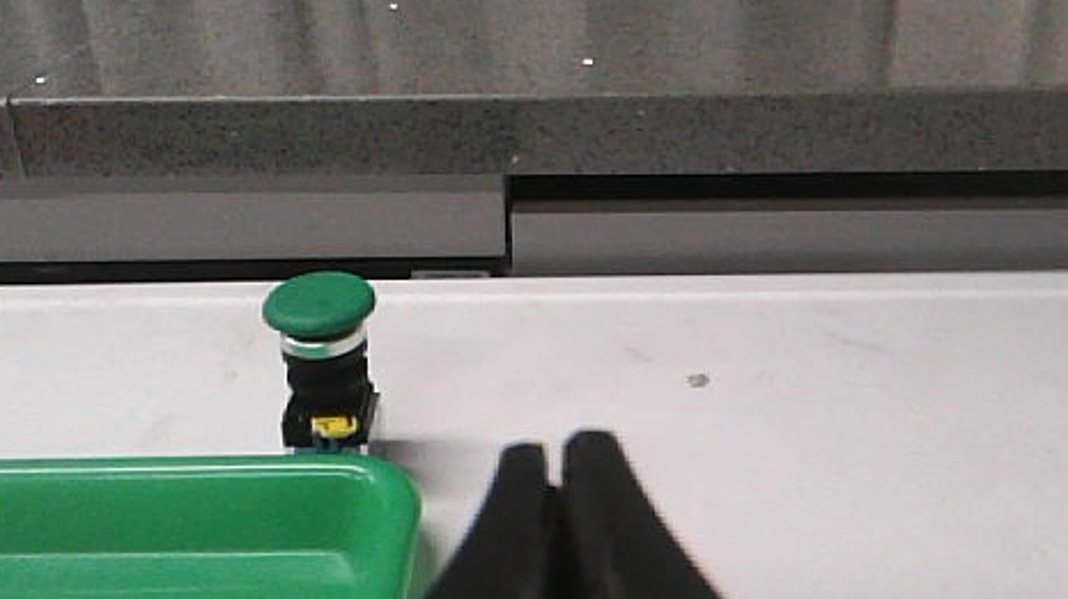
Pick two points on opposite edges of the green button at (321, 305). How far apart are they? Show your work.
Actual span ≈ 3.8 cm
Edge pixels: (262, 305), (373, 305)
Span in the image = 373 − 262 = 111 px
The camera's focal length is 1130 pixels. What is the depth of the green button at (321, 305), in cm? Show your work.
Depth = focal length × actual span / span in the image = 1130 × 3.8 / 111 = 38.7 cm
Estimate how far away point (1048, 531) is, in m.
0.393
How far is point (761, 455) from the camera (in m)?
0.433
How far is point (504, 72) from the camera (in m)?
0.551
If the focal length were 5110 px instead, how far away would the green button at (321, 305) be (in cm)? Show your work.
Depth = focal length × actual span / span in the image = 5110 × 3.8 / 111 = 174.9 cm
